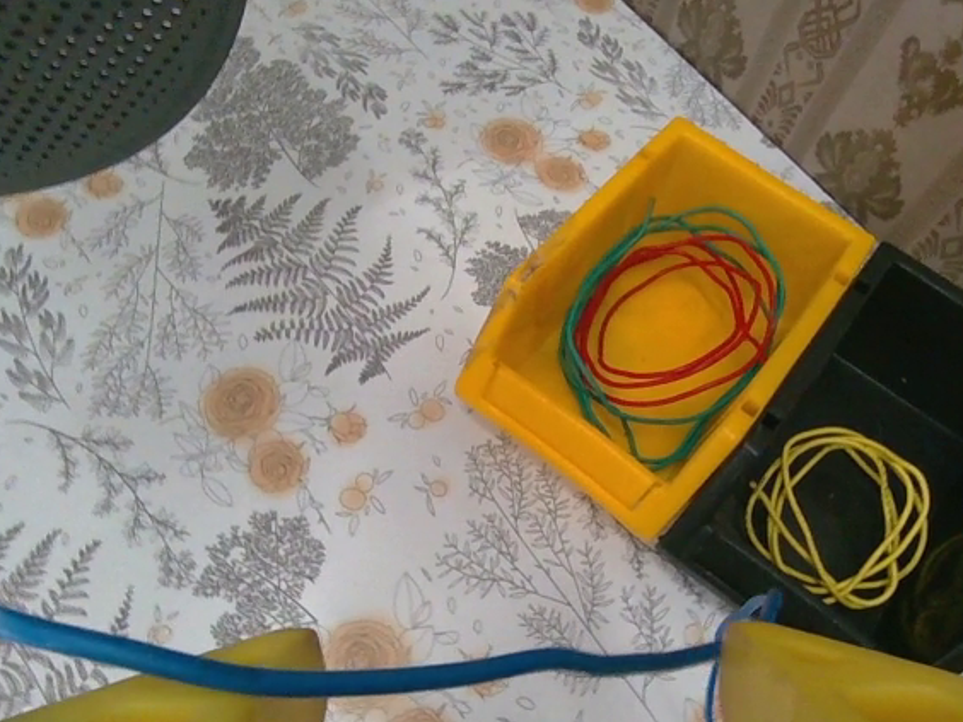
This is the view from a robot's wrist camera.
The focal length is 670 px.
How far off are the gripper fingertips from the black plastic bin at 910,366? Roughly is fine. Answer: 34 cm
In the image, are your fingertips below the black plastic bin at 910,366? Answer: yes
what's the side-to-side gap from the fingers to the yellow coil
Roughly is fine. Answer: 17 cm right
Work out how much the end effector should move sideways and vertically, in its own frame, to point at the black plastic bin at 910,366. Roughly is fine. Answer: 21 cm right, then 6 cm down
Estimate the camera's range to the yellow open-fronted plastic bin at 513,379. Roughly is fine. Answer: 31 cm
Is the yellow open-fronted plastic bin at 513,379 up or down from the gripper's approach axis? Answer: down
